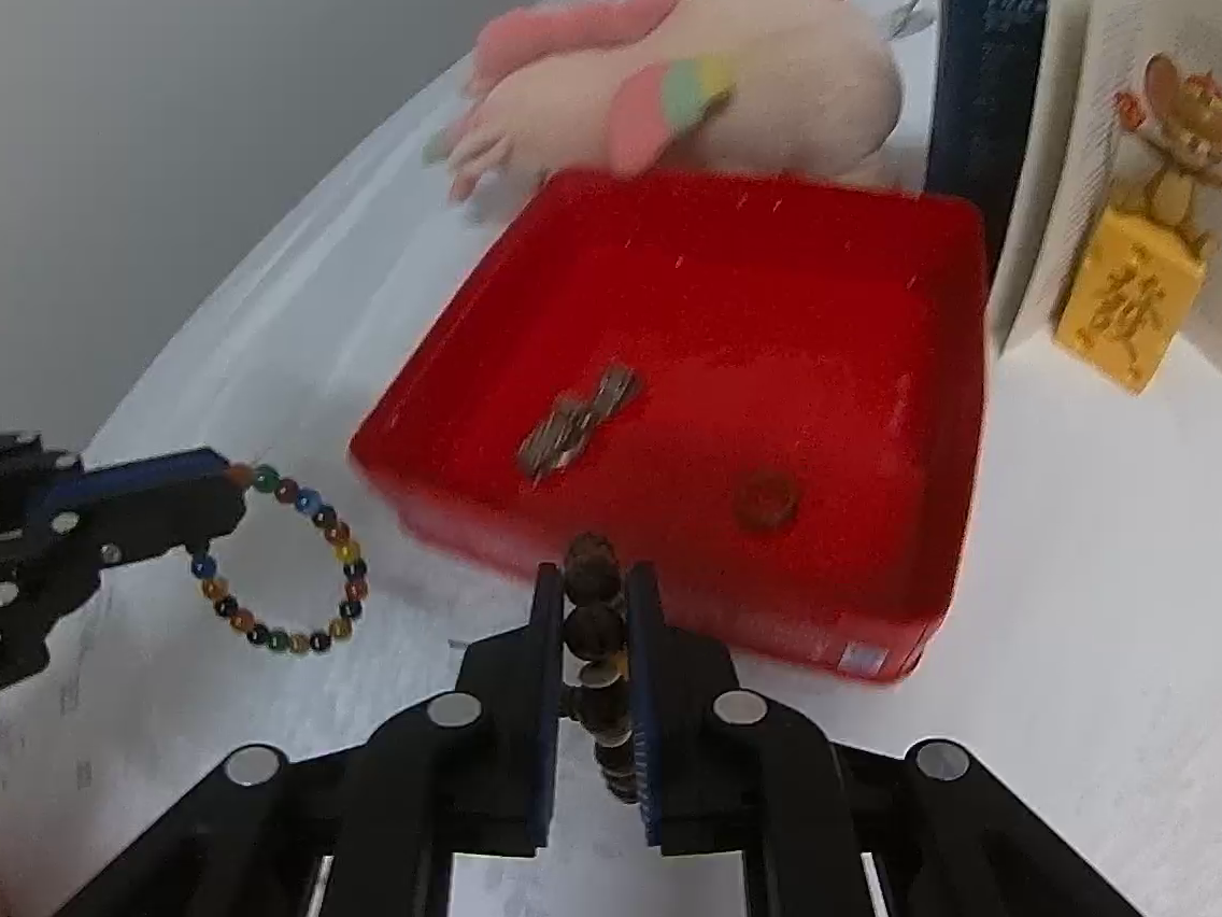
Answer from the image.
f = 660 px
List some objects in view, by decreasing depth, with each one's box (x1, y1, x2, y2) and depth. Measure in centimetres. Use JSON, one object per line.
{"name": "metal hair clip", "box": [516, 364, 641, 482], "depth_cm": 32.9}
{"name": "red plastic box", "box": [351, 172, 984, 681], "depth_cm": 30.2}

